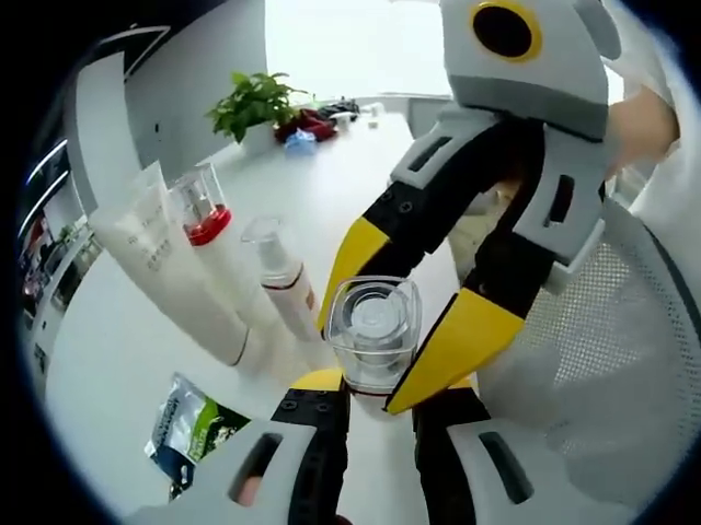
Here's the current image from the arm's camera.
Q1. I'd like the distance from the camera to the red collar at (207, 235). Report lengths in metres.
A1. Approximately 0.129 metres

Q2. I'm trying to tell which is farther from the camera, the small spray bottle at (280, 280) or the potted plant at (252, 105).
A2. The potted plant

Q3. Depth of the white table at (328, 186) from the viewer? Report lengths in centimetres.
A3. Approximately 45.4 centimetres

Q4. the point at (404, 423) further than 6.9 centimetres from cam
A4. Yes

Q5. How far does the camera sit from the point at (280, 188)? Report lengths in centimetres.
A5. Approximately 47.0 centimetres

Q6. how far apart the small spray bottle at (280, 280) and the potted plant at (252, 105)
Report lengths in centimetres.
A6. Approximately 78.4 centimetres

